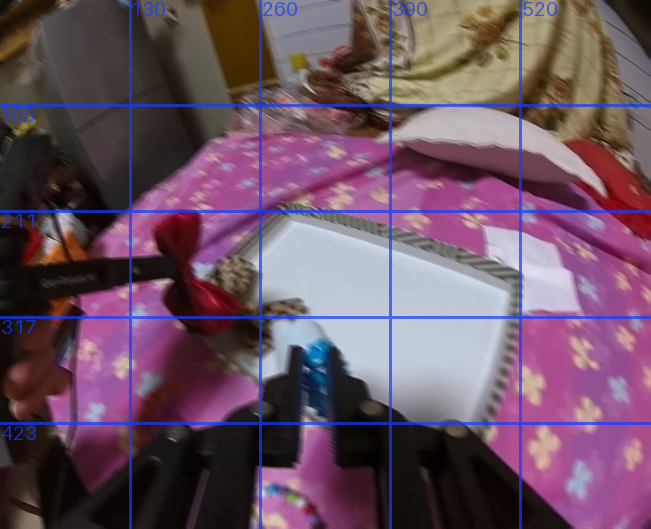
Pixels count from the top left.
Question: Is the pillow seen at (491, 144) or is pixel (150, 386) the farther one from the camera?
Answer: pillow seen at (491, 144)

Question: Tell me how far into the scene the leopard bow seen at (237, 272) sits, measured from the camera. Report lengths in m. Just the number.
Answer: 0.311

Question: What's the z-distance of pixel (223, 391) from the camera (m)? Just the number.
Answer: 0.241

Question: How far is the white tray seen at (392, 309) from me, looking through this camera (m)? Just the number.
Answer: 0.280

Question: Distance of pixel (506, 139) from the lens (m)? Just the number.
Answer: 0.336

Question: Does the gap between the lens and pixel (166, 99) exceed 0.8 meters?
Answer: Yes

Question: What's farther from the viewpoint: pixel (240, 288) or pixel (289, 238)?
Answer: pixel (289, 238)

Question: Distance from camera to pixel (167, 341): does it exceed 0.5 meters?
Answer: No

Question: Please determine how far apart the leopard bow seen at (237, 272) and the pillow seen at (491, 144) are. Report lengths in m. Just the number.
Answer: 0.419

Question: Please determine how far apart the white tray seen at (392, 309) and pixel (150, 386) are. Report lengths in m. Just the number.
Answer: 0.296

